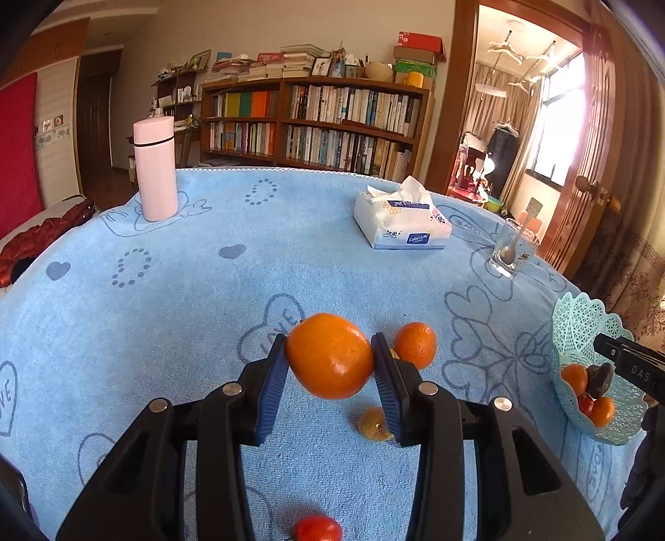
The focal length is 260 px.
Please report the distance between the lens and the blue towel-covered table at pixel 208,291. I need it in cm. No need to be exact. about 23 cm
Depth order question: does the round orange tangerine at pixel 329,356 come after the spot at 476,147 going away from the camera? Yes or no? no
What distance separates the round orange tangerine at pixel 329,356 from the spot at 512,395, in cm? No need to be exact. about 20 cm
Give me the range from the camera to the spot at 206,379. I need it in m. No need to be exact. about 0.16 m
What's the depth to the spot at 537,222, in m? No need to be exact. about 2.11 m
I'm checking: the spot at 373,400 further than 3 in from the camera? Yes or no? yes
